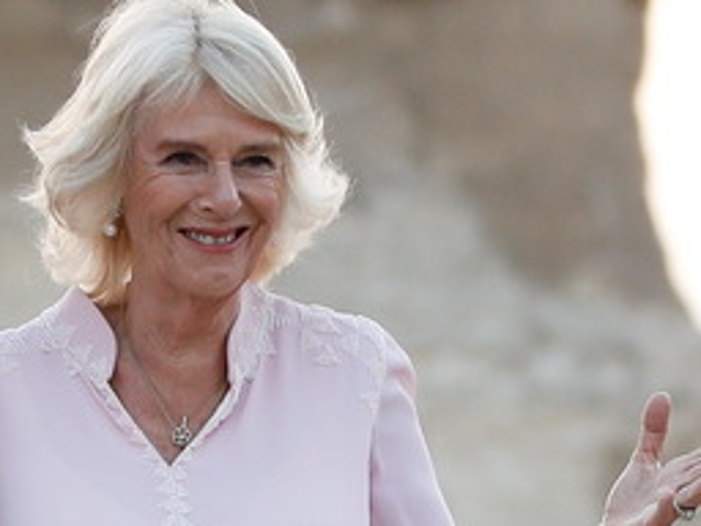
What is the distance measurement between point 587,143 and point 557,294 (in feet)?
1.34

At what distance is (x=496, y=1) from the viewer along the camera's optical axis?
20886 mm

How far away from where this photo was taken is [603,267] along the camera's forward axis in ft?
68.1

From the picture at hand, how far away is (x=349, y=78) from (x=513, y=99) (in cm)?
44

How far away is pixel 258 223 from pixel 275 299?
41 centimetres

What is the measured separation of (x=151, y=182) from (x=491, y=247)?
42.0 ft

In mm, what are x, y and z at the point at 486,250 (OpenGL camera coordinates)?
(352, 32, -20634)

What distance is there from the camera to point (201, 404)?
8054 millimetres

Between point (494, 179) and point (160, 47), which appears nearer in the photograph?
point (160, 47)

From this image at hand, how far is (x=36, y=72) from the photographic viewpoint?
20781mm

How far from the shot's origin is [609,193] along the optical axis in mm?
20896

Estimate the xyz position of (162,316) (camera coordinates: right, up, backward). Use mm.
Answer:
(-191, -54, -8076)

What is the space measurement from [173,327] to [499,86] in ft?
41.8

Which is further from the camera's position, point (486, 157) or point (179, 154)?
point (486, 157)

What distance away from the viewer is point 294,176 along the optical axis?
7.92 meters

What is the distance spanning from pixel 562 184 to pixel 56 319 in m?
12.6

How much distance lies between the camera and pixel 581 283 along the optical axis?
20.8 meters

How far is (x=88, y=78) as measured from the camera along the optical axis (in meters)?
8.06

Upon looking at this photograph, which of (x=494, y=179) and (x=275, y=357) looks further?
(x=494, y=179)

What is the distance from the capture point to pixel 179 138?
25.8ft

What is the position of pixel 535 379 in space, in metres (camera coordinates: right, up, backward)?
(0.47, -0.30, -20.15)
